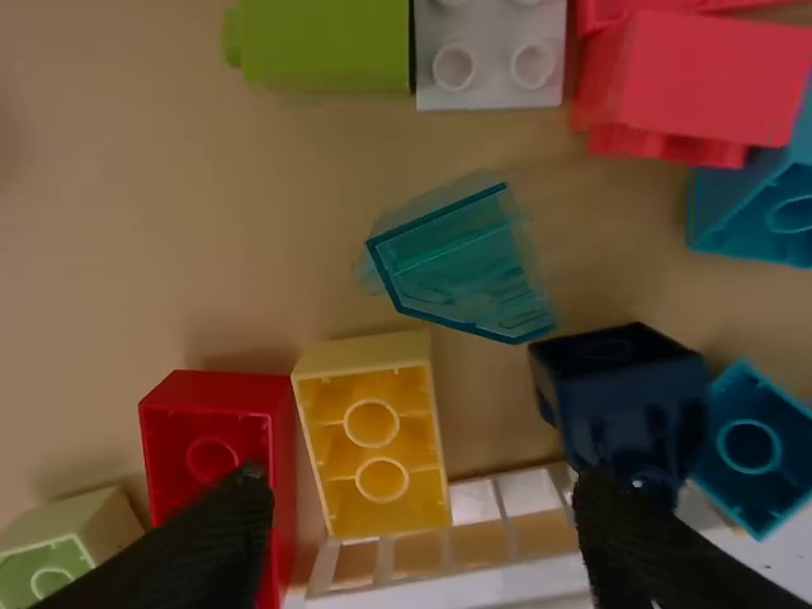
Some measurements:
Relative to the dark blue block at column 622, row 390, is a leftward gripper move in the camera view a move toward or away from it? -> away from
Counting items across the picture from one side, which side, right or left, should you count from for the red block at column 207, row 421 to be counted after the dark blue block at column 622, row 390? -> right
Which direction, left or right as seen in the image, should the red block at column 207, row 421 be nudged to get it farther from the yellow plastic block at column 364, row 390? -> left
